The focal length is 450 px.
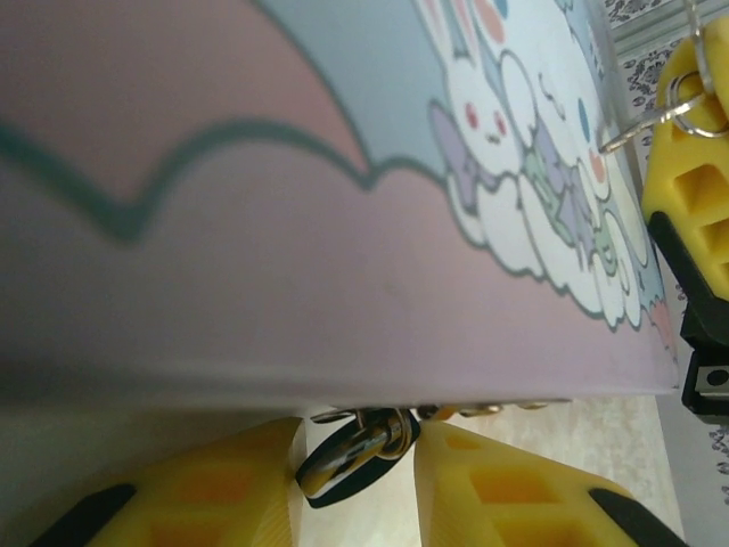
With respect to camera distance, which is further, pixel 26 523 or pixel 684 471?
pixel 684 471

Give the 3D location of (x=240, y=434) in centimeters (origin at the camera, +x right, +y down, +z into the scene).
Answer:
(-2.1, 2.8, 8.1)

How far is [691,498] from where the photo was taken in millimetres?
524

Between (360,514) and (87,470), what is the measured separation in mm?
73

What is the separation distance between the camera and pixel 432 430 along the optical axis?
0.275 ft

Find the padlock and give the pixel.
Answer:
(347, 462)

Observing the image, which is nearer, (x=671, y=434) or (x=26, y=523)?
(x=26, y=523)

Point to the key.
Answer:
(638, 127)

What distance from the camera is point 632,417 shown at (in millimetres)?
394

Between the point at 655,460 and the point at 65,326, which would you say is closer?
the point at 65,326

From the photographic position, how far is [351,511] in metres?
0.12

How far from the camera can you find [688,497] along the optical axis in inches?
20.71

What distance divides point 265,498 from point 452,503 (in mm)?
26

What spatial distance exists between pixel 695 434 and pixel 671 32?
20.38 inches

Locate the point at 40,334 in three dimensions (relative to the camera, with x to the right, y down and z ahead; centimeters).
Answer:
(-1.6, 0.3, 2.2)

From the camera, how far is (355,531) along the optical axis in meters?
0.12

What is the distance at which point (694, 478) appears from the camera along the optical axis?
0.53m

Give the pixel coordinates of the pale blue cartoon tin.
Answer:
(342,228)

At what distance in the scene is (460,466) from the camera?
0.230 ft
